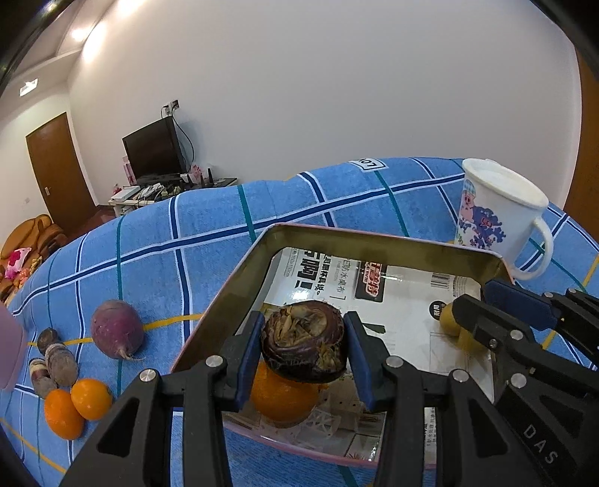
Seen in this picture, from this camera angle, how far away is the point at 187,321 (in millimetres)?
173

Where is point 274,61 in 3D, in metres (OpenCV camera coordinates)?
(-0.143, -1.018, 0.861)

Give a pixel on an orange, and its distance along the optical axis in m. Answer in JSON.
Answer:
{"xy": [279, 398], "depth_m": 0.098}

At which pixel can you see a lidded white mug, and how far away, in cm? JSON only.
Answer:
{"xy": [495, 210], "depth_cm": 13.8}

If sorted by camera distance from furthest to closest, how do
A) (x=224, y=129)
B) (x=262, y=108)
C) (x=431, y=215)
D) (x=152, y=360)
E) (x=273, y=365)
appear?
(x=224, y=129), (x=262, y=108), (x=431, y=215), (x=152, y=360), (x=273, y=365)

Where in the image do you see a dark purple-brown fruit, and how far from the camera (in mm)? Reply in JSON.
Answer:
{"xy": [304, 343], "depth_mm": 95}

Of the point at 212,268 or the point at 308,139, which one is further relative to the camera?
the point at 308,139

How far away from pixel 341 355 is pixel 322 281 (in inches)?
3.89

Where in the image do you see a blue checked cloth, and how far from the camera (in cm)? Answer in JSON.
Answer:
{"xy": [195, 233], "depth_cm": 21.2}

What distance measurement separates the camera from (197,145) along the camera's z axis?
1.376 m

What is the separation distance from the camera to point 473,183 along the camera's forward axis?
0.152 meters

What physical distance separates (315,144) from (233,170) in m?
0.602

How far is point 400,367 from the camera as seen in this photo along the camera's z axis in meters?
0.072

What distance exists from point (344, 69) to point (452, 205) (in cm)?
98.3

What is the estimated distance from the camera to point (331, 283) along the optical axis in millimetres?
190

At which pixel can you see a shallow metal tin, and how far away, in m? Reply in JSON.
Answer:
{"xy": [240, 296], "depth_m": 0.160}

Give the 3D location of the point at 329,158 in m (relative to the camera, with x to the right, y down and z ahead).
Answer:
(0.146, -0.526, 1.135)

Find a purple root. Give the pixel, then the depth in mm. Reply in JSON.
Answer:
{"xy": [116, 334], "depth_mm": 127}

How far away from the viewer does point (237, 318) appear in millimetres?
159

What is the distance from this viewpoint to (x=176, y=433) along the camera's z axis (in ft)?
0.329

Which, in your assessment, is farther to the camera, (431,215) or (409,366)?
(431,215)

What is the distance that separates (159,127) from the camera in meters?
1.203

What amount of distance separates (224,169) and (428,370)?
1.590 m
